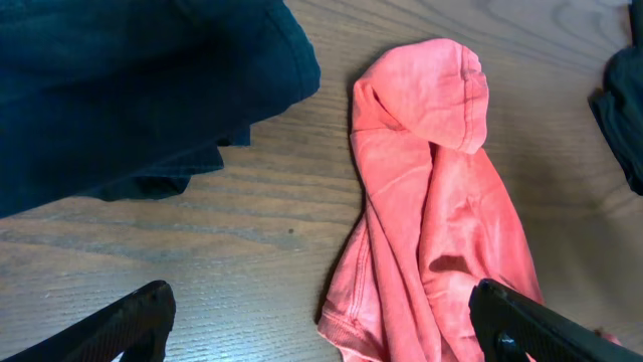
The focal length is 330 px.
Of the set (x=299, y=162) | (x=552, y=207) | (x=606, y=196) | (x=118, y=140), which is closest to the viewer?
(x=118, y=140)

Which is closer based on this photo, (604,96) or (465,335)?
(465,335)

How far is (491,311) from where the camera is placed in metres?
0.085

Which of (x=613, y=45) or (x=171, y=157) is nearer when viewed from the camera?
(x=171, y=157)

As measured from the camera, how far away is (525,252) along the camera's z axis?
33.1 centimetres

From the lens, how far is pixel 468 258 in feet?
0.945

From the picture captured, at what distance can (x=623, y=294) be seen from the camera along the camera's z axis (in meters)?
0.412

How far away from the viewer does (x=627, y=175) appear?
17.36 inches

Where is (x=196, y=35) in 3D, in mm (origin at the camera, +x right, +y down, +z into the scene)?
(-47, -53, 119)

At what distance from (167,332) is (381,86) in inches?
8.90

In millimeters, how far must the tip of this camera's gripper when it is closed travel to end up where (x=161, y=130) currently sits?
89

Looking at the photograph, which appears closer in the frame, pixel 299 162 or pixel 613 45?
pixel 299 162

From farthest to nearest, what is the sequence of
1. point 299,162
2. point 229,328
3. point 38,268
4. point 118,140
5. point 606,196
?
point 606,196 → point 299,162 → point 229,328 → point 38,268 → point 118,140

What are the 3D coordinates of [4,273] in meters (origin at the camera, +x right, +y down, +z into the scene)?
(-0.174, 0.050, 0.176)

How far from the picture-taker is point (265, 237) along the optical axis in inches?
9.29

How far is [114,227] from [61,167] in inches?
3.68

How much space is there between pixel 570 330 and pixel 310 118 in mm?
221

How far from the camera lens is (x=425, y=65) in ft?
0.935

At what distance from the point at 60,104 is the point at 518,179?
1.280ft

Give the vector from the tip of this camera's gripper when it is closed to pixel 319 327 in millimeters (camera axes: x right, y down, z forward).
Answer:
(-2, 70, 136)

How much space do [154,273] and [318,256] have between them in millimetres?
113

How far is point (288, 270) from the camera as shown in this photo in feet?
0.789

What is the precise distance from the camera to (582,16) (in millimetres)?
442

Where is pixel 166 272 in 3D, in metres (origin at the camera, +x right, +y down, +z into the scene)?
(-0.101, 0.058, 0.208)

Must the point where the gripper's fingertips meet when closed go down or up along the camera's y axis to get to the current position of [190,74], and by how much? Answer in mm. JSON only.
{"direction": "up", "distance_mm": 75}

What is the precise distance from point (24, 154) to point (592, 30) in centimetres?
61.7

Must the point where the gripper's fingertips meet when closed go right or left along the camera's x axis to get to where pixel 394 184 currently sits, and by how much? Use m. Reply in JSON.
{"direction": "right", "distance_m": 0.057}
